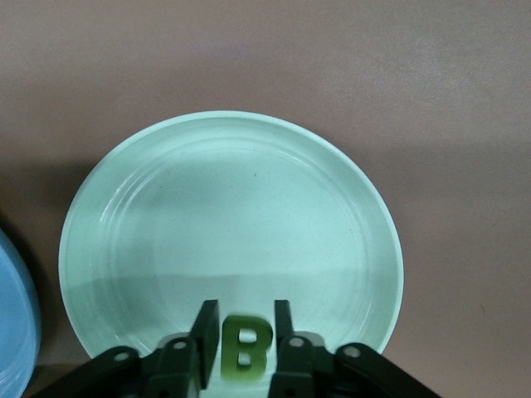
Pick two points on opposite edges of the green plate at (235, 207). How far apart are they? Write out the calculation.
Physical size ≈ 18.8 cm
Edge pixels: (62, 235), (395, 229)
Size in the image = √((395 − 62)² + (235 − 229)²) = 333 px
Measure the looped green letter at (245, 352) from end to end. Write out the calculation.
Physical size ≈ 2.9 cm
Edge pixels: (244, 380), (248, 316)
Size in the image = √((248 − 244)² + (380 − 316)²) = 64 px
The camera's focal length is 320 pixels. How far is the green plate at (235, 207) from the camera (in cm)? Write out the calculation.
Depth = focal length × physical size / size in the image = 320 × 18.8 / 333 = 18.1 cm
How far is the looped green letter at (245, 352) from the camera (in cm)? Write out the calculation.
Depth = focal length × physical size / size in the image = 320 × 2.9 / 64 = 14.5 cm
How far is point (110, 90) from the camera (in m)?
0.193
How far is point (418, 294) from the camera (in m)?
0.215
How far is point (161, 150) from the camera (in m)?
0.185
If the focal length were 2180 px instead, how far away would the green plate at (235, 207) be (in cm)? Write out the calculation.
Depth = focal length × physical size / size in the image = 2180 × 18.8 / 333 = 123.1 cm
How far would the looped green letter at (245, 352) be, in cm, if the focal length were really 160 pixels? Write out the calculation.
Depth = focal length × physical size / size in the image = 160 × 2.9 / 64 = 7.2 cm
